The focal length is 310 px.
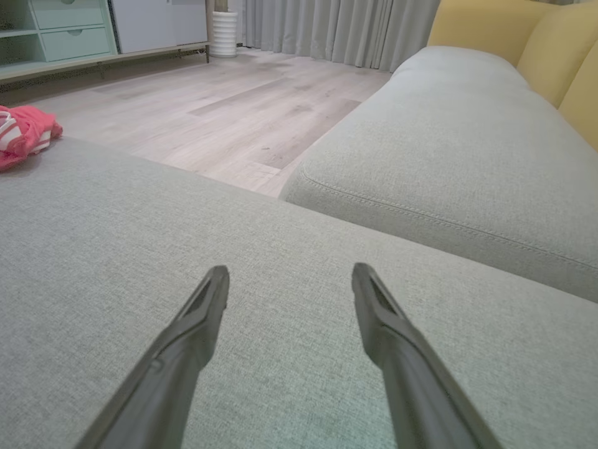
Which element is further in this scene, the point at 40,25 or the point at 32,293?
the point at 40,25

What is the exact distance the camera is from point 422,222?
1.339ft

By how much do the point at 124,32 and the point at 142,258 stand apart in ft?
7.81

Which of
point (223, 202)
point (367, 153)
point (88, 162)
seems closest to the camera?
point (223, 202)

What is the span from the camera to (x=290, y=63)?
310.0cm

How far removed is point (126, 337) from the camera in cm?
16.3

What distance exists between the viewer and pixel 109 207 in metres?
0.27

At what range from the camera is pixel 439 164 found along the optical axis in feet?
1.54

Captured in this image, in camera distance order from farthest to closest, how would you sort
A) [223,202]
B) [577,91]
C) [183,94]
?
[183,94] > [577,91] > [223,202]

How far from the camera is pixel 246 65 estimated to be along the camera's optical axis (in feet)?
9.40

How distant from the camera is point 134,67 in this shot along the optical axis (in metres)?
2.43

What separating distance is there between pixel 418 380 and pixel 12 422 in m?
0.18

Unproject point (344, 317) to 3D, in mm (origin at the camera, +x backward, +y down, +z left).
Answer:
(-193, 59, -29)

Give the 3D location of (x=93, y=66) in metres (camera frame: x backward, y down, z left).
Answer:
(-2.124, -1.105, 1.437)

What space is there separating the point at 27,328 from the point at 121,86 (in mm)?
2266

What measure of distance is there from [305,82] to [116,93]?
1.37 metres

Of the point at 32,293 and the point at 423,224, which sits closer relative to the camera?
the point at 32,293

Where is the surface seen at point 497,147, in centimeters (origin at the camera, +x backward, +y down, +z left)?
(-53.0, -12.8, -33.1)

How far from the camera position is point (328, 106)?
78.46 inches

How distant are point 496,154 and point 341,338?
47.4cm

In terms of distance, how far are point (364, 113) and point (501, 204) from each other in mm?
379

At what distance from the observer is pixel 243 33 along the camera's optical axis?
366.8 cm

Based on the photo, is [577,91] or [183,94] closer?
[577,91]
